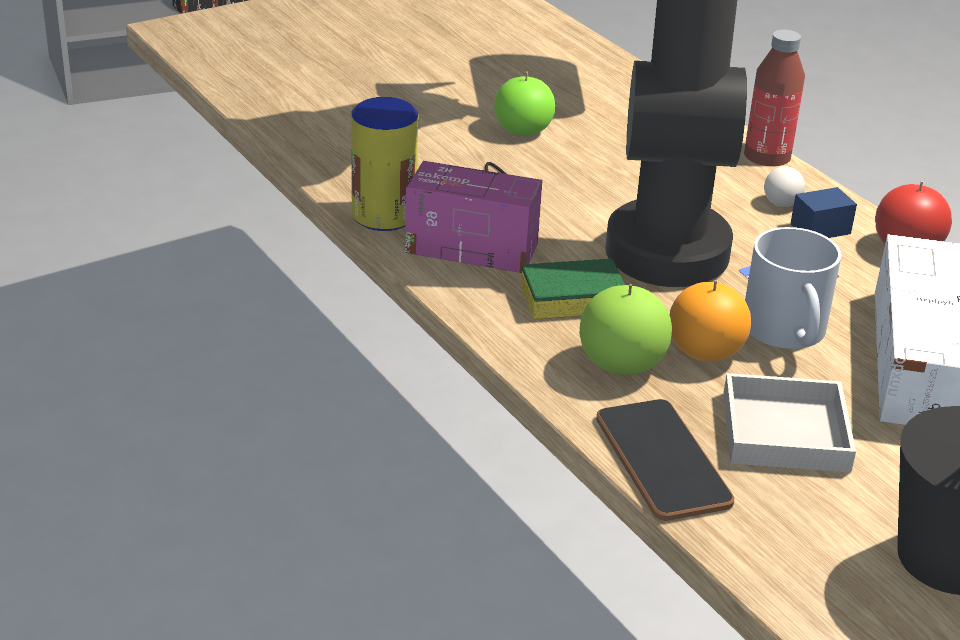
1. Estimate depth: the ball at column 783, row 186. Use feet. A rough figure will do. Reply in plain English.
The ball at column 783, row 186 lies at roughly 5 feet from the camera.
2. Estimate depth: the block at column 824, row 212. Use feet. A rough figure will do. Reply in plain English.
The block at column 824, row 212 lies at roughly 5 feet from the camera.
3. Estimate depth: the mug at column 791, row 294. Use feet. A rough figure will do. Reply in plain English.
The mug at column 791, row 294 lies at roughly 5 feet from the camera.
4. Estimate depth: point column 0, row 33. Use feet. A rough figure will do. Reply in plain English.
Point column 0, row 33 lies at roughly 11 feet from the camera.
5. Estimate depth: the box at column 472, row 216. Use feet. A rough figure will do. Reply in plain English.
The box at column 472, row 216 lies at roughly 5 feet from the camera.
